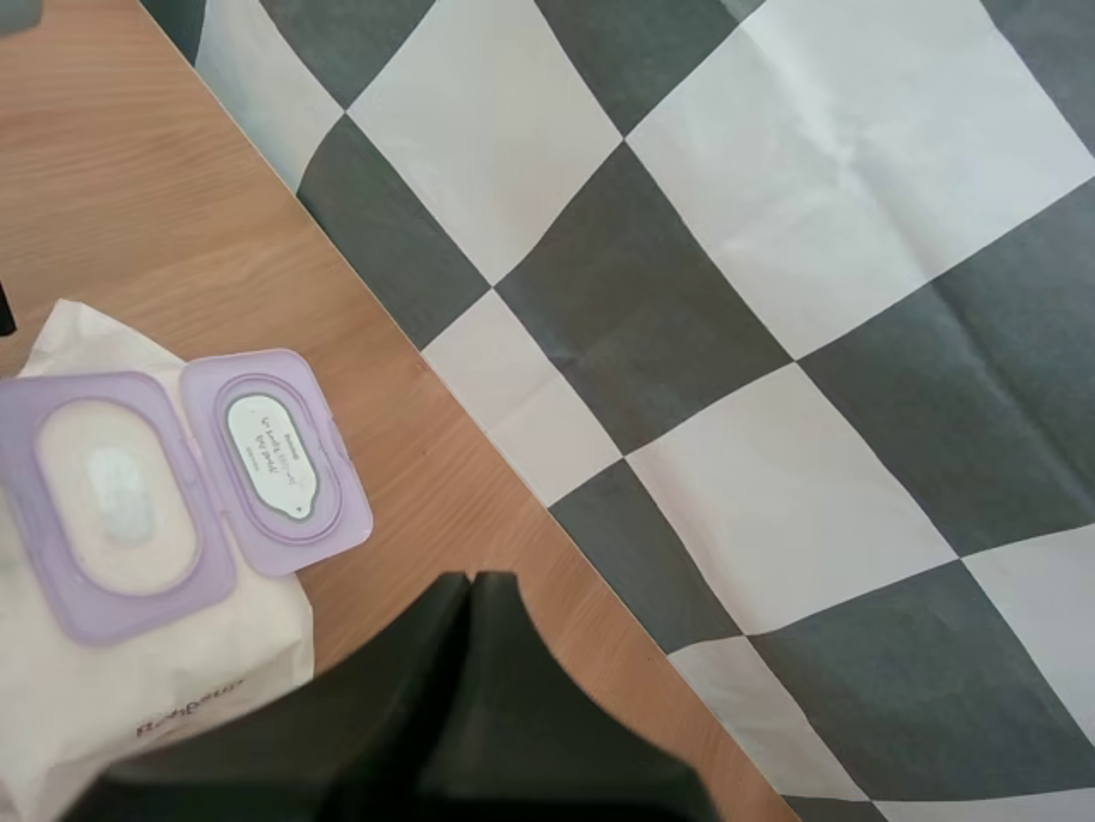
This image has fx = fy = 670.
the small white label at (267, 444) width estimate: 3 cm.
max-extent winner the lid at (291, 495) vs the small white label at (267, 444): The lid.
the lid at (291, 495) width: 7 cm.
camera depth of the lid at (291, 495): 32 cm.
